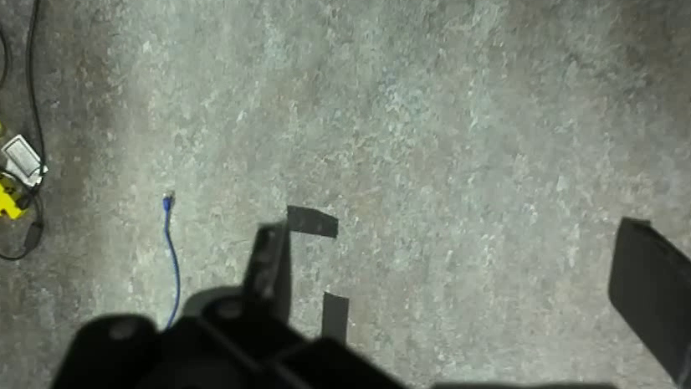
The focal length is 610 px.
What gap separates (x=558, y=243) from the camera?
3.353 ft

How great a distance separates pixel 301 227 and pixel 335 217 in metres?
0.07

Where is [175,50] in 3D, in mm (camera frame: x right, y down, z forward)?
(-327, -277, 1161)

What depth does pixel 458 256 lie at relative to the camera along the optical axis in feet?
3.55

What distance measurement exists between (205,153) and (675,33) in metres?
0.83

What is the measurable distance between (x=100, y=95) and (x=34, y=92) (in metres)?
0.17

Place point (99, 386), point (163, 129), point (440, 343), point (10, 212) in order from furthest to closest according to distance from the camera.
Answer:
point (10, 212)
point (163, 129)
point (440, 343)
point (99, 386)

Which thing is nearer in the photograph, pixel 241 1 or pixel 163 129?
pixel 241 1

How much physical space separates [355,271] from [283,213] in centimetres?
17.5

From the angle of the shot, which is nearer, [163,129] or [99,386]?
[99,386]

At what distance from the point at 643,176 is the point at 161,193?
88.6 centimetres

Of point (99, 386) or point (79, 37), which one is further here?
point (79, 37)

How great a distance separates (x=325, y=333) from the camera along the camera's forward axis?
120.4 centimetres

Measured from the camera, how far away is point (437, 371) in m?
1.15

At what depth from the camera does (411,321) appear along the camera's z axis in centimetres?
114.1

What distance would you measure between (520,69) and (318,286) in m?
0.54

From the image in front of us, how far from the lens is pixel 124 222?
129.2cm

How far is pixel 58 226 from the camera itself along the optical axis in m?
1.35

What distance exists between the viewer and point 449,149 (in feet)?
3.43

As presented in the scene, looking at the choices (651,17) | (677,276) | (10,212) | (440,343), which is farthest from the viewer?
(10,212)

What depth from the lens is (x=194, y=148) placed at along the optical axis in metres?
1.20

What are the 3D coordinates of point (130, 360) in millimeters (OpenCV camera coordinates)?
(-35, 27, 101)

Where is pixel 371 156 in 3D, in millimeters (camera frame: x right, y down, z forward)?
(47, -69, 1090)
